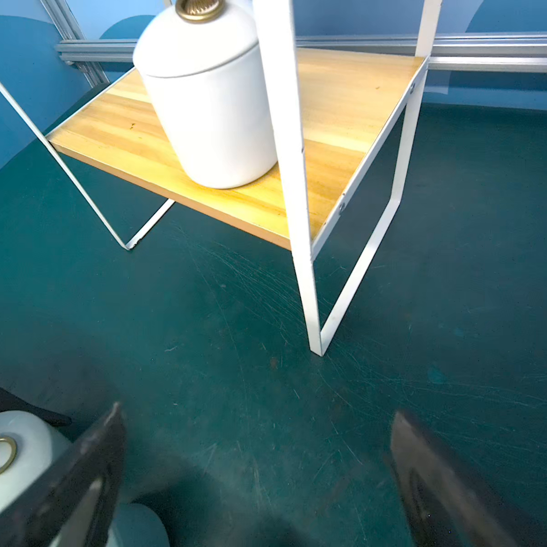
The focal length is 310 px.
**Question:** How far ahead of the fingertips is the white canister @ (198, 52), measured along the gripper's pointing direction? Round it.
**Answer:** around 11 centimetres

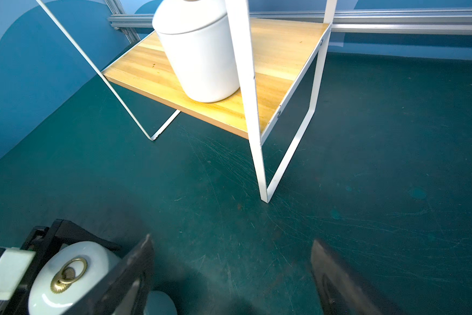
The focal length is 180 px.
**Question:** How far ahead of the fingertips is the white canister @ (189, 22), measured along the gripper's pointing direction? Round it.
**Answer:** around 11 centimetres

